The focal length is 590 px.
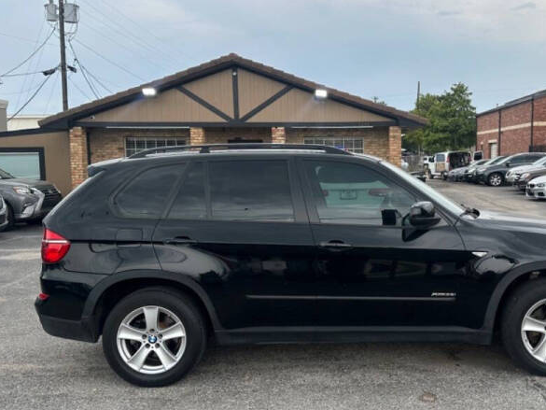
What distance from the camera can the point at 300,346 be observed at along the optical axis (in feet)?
16.4

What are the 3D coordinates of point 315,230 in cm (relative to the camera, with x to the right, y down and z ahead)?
(30, 18, 416)

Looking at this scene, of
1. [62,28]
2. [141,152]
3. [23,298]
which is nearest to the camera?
[141,152]

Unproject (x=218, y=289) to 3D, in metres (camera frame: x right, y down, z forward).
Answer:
(-0.37, 0.59, 4.20)

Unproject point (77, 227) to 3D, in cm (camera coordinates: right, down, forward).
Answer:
(-137, 16, 437)

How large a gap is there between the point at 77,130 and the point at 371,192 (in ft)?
57.3

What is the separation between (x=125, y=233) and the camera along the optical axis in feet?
14.1

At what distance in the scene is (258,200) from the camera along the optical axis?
4323mm

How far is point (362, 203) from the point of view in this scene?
4228mm

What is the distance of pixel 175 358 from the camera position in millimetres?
4257

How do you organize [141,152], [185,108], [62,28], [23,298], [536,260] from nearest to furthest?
[536,260] → [141,152] → [23,298] → [185,108] → [62,28]

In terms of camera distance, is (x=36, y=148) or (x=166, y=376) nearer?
(x=166, y=376)

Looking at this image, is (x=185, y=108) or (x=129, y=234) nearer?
(x=129, y=234)

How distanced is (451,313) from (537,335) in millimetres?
674

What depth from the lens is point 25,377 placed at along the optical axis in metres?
4.66

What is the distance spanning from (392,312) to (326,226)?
2.52ft

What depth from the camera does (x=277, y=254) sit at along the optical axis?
416cm

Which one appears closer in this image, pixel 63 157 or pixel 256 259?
pixel 256 259

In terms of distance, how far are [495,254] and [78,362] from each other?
3.36 meters

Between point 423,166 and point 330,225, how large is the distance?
30.9 metres

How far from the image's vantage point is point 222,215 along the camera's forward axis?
4300 millimetres

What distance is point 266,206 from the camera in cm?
430

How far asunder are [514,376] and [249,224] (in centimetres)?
219
